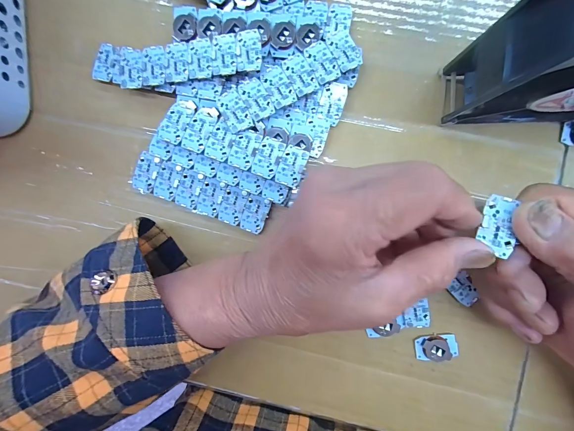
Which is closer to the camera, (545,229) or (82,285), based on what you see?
(545,229)

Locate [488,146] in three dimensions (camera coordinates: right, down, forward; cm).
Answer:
(14.8, -5.1, 20.7)

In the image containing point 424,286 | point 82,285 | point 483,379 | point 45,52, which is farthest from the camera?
point 45,52

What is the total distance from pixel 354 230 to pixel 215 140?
0.139 metres

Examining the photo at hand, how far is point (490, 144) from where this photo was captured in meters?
0.207

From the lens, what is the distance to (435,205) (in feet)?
0.377

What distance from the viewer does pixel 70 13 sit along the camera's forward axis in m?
0.238

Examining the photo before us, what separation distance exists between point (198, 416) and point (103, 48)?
291 millimetres

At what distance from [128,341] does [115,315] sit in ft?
0.052

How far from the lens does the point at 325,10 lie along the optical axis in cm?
21.4

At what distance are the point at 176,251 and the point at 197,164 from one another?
0.231 ft

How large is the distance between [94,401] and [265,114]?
206mm

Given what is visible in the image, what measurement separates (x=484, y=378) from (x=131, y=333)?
9.52 inches

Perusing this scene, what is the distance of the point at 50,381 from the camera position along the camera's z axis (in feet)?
0.525

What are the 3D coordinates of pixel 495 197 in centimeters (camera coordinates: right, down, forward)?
(10.5, -0.9, 14.2)

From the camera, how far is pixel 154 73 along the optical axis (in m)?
0.209

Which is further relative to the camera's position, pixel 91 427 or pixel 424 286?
pixel 91 427

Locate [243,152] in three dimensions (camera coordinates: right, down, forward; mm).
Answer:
(-31, -46, 204)

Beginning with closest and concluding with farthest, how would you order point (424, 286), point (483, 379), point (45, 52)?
1. point (424, 286)
2. point (483, 379)
3. point (45, 52)

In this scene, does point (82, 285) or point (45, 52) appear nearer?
point (82, 285)

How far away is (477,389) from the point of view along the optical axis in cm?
20.5

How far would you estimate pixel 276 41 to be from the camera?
0.676ft

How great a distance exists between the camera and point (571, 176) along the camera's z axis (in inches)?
8.06
